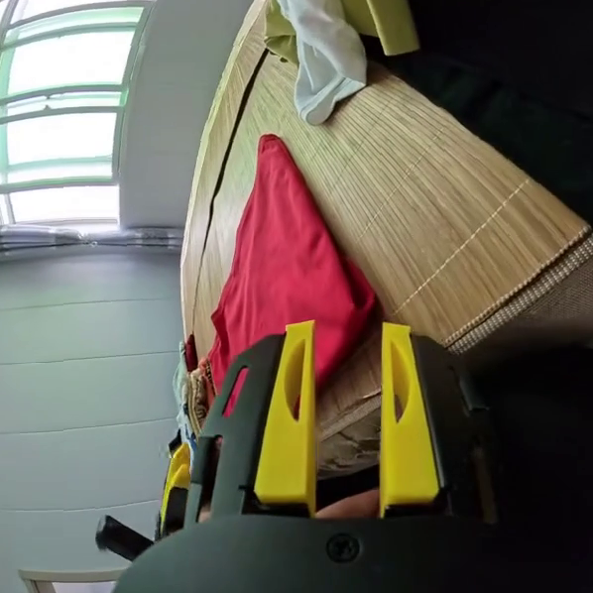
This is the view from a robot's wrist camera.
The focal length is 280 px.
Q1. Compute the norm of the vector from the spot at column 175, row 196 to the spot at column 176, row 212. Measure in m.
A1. Somewhere around 0.22 metres.

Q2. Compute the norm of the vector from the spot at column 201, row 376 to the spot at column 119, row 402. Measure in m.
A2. Somewhere around 1.61 metres.

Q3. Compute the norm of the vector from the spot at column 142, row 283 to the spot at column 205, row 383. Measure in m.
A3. Somewhere around 2.26 metres.

